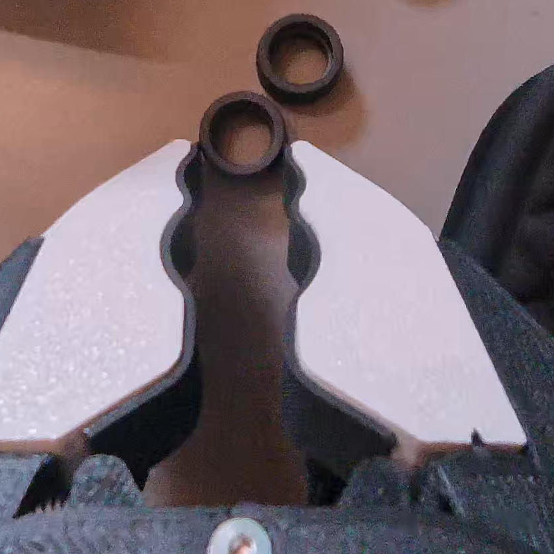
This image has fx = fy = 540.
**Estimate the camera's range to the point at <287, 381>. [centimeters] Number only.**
7.7

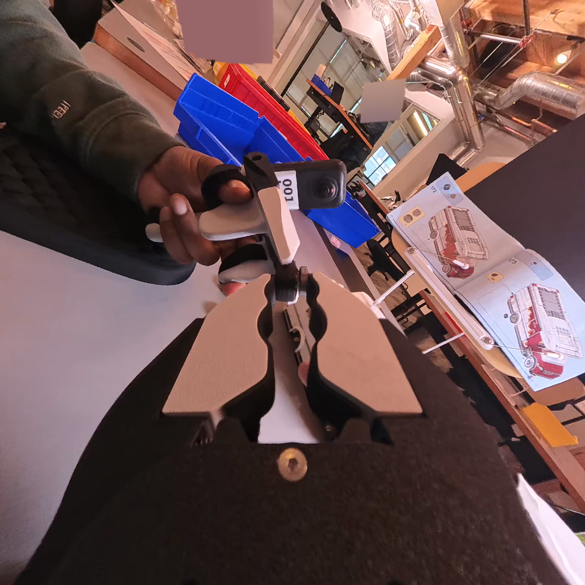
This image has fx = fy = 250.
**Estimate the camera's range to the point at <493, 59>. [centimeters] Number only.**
346.4

